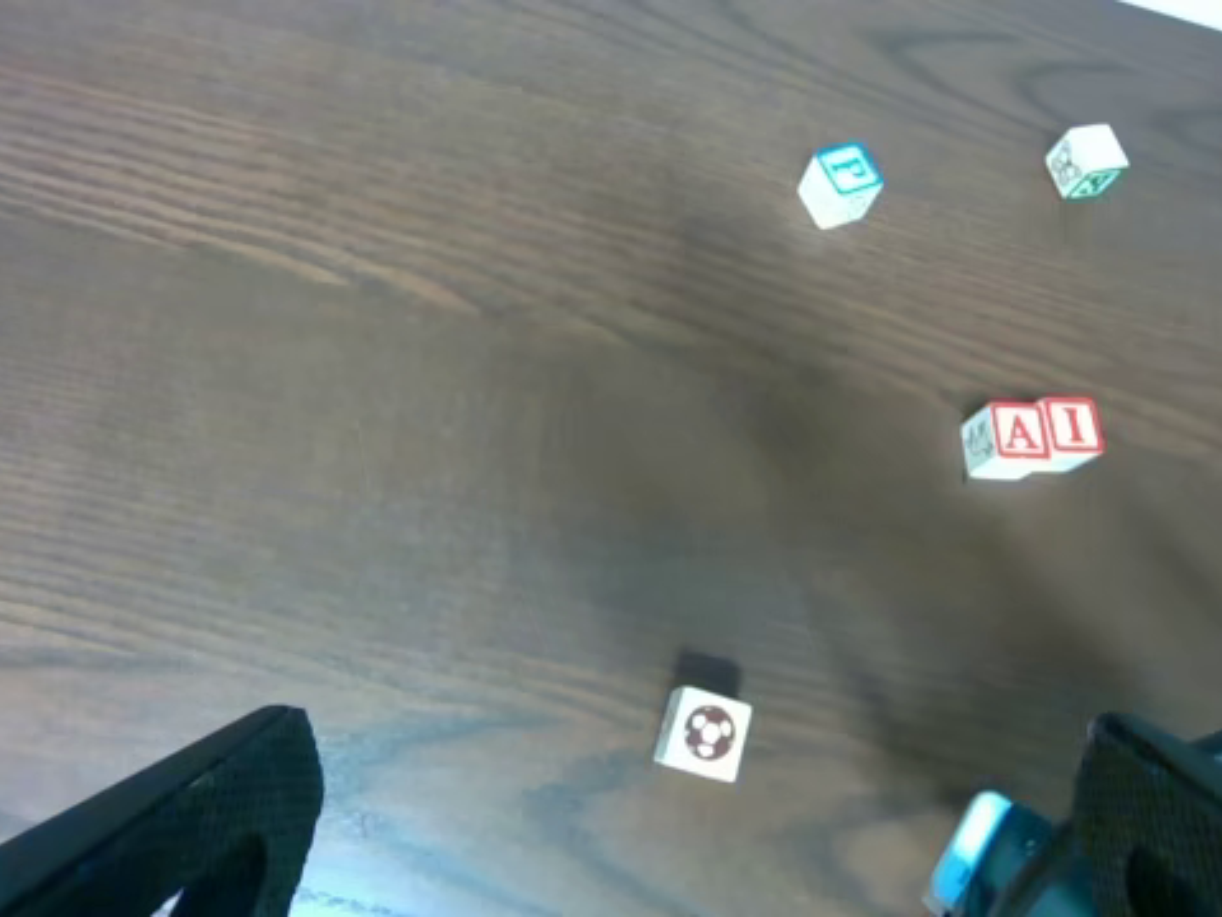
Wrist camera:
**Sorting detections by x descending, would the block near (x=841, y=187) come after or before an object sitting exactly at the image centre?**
Before

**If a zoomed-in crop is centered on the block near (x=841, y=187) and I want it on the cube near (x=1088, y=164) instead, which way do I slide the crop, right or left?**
Right

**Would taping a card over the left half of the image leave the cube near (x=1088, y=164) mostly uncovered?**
Yes

